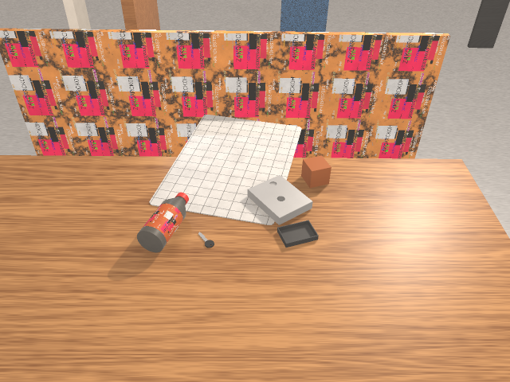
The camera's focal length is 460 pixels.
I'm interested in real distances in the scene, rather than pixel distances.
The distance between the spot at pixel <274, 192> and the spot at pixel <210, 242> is 20.4 cm.
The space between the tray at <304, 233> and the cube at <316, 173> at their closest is 13.1 cm.
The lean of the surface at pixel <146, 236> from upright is 0°.
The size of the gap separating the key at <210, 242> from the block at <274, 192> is 14.9 cm.
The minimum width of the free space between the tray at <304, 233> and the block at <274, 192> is 1.5 cm.
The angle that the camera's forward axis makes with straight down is 50°.
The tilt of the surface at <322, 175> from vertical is 0°.
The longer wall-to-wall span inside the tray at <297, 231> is 7.3 cm.
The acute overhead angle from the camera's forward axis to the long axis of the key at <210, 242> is 45°.
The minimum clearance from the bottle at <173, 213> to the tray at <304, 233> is 20.7 cm.
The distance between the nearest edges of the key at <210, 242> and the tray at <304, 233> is 14.4 cm.
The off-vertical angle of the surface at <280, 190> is 90°.
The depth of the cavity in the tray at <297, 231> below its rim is 1.1 cm.
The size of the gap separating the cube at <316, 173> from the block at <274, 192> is 4.8 cm.
